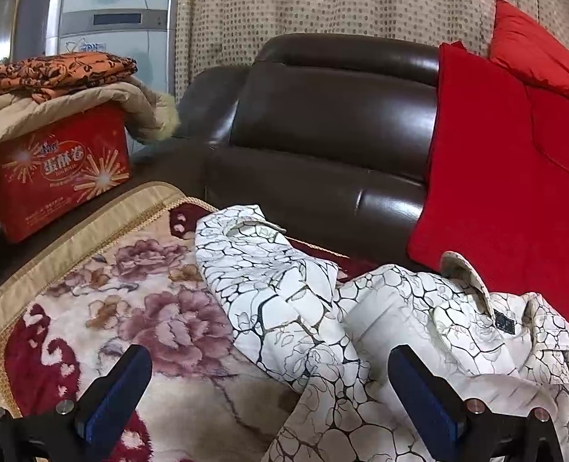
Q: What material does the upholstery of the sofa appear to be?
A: The upholstery appears to be leather or a similar glossy imitation.
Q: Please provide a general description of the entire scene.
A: The scene shows a dark sofa with a floral covering spread in front of it and a white garment with a black crackle pattern lying on top. Red fabric is draped over the right side of the sofa, and a red box with folded fabrics on it stands at the left. A patterned curtain hangs in the background.
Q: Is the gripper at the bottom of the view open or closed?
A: The gripper is open, as its two fingers are clearly apart.
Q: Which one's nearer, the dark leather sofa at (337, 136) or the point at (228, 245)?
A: point at (228, 245)
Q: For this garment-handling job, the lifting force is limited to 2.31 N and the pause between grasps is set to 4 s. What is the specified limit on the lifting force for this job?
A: 2.31 N
